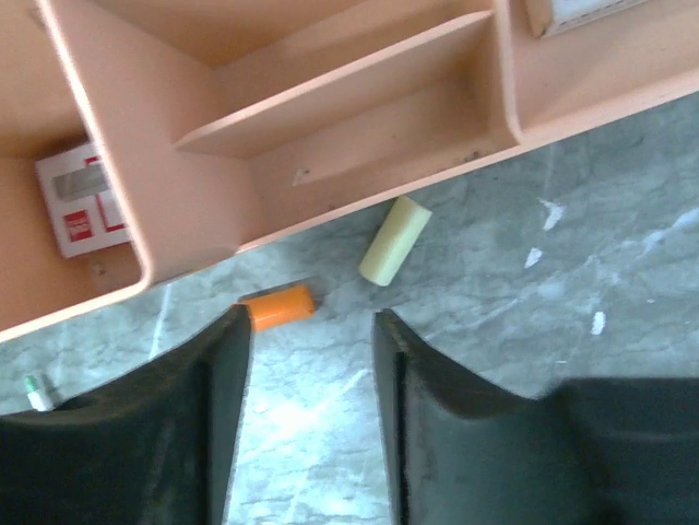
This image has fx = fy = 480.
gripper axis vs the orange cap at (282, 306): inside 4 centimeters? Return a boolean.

true

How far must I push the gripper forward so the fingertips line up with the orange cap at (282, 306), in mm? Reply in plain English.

The gripper's remaining advance to be level with the orange cap at (282, 306) is 16 millimeters.

